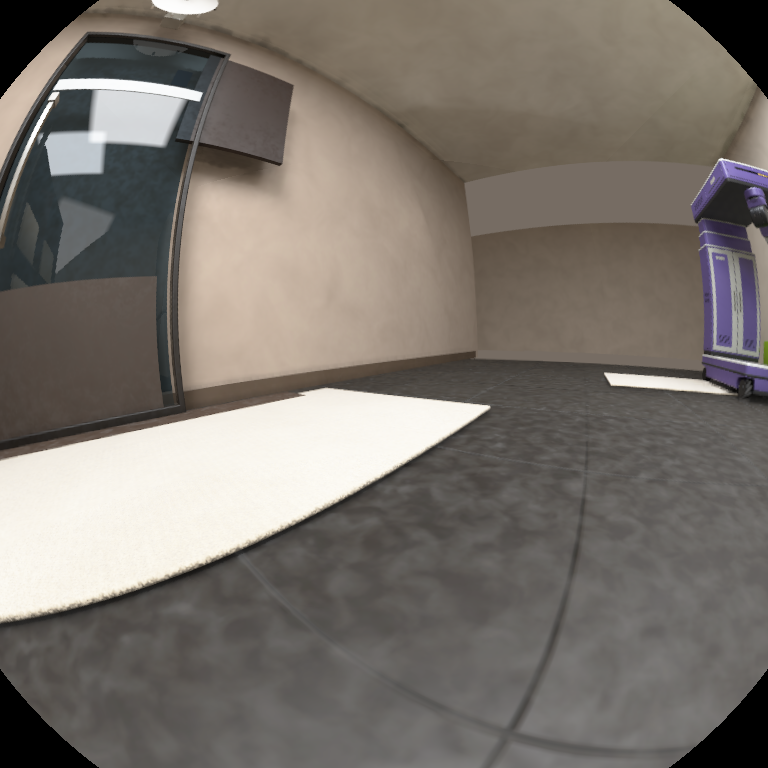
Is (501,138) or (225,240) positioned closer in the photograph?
(225,240)

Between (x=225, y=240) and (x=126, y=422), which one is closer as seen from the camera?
(x=126, y=422)

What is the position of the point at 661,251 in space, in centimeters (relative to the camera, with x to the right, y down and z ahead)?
(539.1, -257.4, 329.7)

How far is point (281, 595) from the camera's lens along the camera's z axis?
23.9 cm

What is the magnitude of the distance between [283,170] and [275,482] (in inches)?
72.93

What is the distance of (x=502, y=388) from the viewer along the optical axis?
4.631 feet

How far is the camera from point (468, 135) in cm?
235.0

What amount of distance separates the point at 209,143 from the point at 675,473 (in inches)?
81.51

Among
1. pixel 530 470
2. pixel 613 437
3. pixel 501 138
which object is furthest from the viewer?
pixel 501 138

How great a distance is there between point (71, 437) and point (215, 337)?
2.799 feet

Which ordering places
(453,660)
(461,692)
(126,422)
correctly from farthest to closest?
(126,422), (453,660), (461,692)

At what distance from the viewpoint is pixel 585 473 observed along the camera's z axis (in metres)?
0.452

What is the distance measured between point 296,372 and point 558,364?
2.493 metres

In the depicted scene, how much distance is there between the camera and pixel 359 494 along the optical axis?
1.549 ft

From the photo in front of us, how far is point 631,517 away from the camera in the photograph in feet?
0.944

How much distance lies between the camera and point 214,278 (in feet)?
4.001

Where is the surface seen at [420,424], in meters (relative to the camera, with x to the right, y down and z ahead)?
(0.103, 0.115, 0.806)

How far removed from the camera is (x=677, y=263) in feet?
10.217

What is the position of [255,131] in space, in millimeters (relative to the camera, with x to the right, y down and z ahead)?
(-711, -1397, 1045)

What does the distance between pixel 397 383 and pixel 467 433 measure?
990 millimetres

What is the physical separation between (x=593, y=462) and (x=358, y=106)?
10.186 feet

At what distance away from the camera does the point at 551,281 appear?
499.0 centimetres

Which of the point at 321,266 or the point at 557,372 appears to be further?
the point at 557,372
